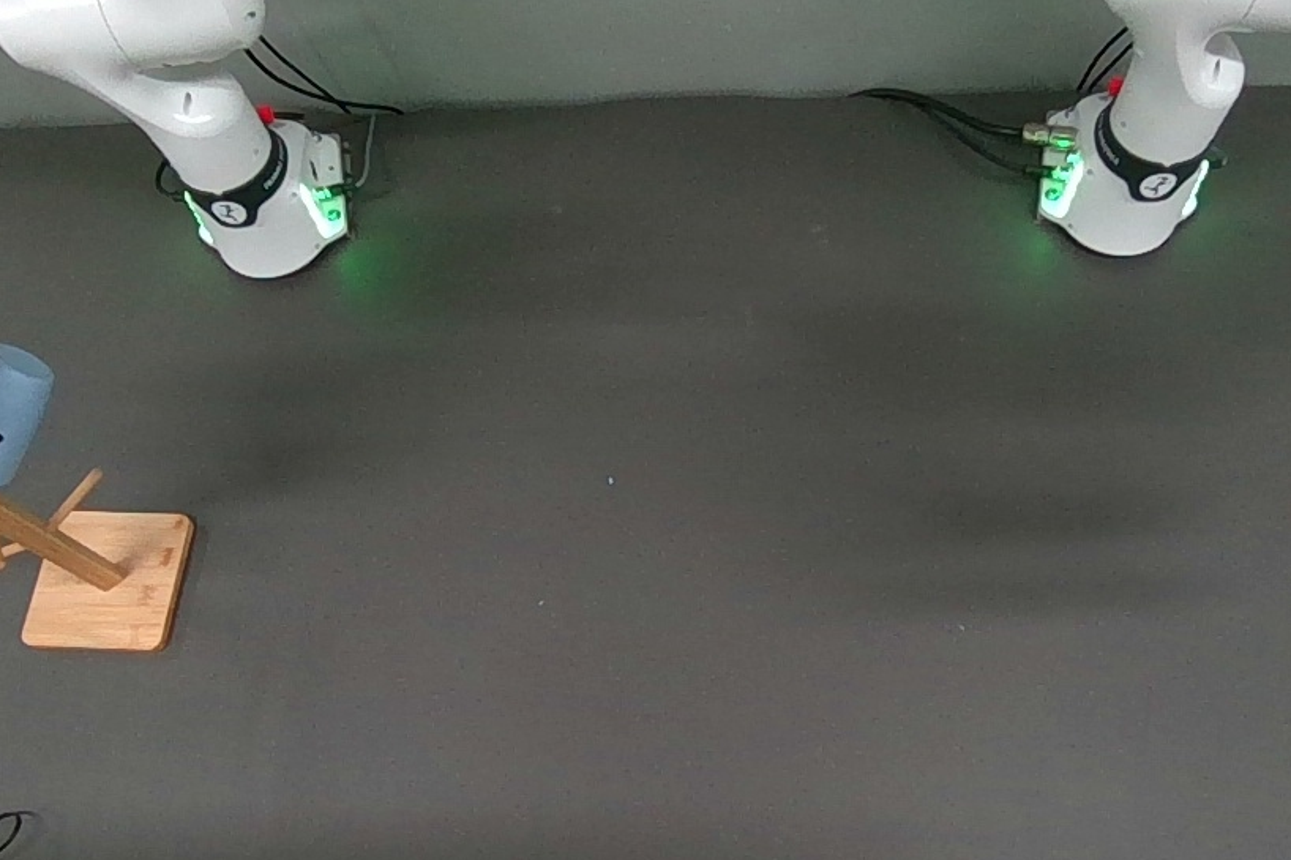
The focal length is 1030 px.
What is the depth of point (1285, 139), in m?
1.28
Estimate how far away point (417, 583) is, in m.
1.12
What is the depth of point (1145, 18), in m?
0.95
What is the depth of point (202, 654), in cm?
110.1
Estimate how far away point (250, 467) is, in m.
1.18
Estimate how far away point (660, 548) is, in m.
1.12
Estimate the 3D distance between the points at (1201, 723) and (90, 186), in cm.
146.5
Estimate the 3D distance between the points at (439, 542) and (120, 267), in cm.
57.2
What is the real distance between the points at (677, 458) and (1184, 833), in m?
0.64
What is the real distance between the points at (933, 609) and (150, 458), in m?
0.90
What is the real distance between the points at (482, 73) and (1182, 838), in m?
1.20
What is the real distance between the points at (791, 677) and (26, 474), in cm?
90.8
